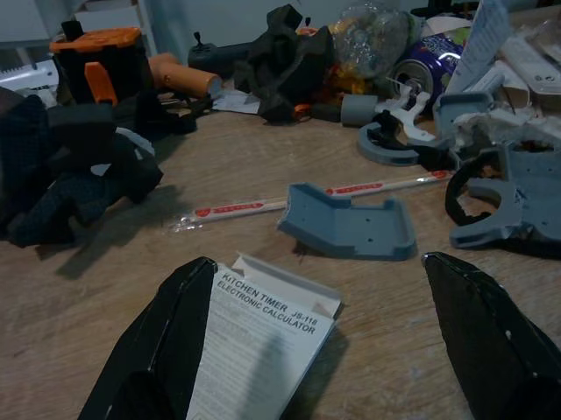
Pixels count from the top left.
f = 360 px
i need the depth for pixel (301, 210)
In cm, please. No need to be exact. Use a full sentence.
The camera is separated from pixel (301, 210) by 21 cm.
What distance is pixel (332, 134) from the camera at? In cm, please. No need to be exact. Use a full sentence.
The camera sees pixel (332, 134) at a depth of 32 cm.
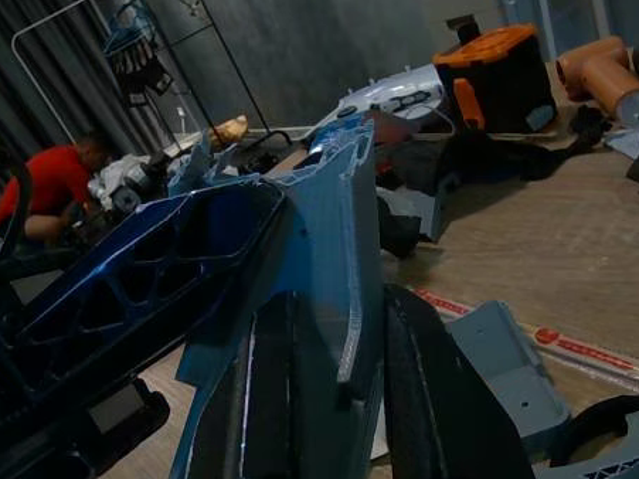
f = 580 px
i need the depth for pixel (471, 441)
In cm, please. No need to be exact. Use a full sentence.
The camera is separated from pixel (471, 441) by 7 cm.
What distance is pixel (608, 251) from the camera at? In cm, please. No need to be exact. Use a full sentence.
The camera sees pixel (608, 251) at a depth of 33 cm.
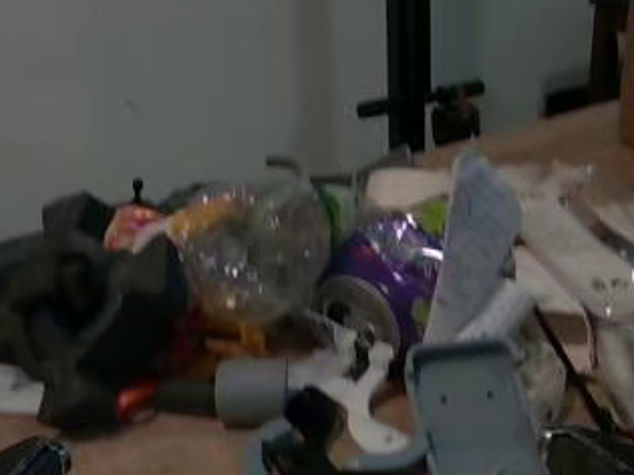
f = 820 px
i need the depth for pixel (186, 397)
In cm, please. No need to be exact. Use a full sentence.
The camera is separated from pixel (186, 397) by 36 cm.
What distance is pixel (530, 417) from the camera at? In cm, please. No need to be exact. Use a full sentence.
The camera sees pixel (530, 417) at a depth of 33 cm.
